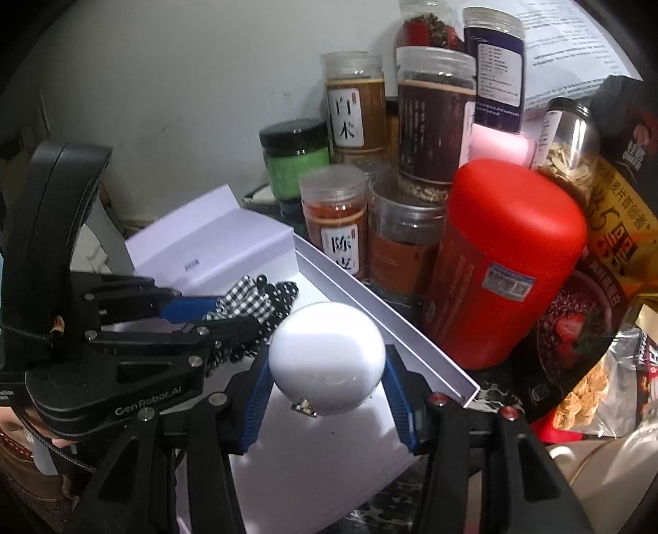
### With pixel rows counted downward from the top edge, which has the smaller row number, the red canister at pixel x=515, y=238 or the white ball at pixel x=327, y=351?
the red canister

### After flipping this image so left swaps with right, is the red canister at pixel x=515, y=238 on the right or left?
left

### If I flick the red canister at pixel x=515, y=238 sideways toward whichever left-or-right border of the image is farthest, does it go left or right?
left

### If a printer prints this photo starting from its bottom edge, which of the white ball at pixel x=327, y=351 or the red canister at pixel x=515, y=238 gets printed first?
the white ball

